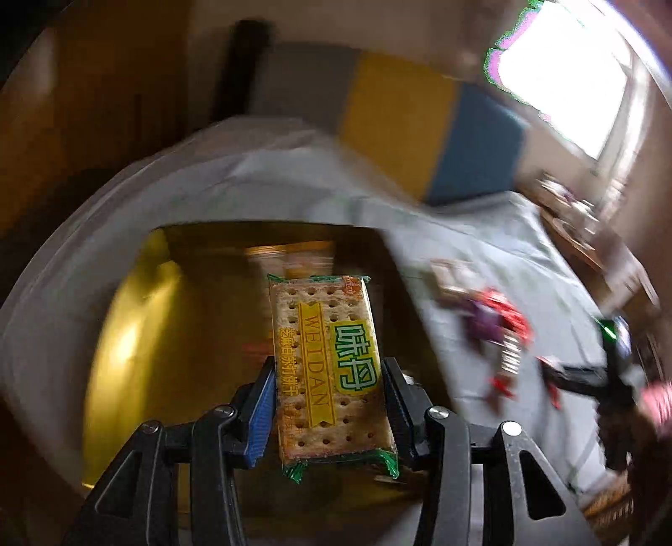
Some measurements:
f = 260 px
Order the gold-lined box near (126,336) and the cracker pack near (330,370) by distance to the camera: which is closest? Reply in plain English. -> When the gold-lined box near (126,336) and the cracker pack near (330,370) are compared by distance to the camera, the closer is the cracker pack.
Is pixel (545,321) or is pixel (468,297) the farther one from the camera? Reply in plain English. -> Of the two, pixel (545,321) and pixel (468,297), the farther is pixel (545,321).
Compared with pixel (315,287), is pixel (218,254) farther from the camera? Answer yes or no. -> Yes
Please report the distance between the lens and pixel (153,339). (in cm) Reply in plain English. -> Seen from the camera, pixel (153,339) lies at a depth of 21.1 centimeters.
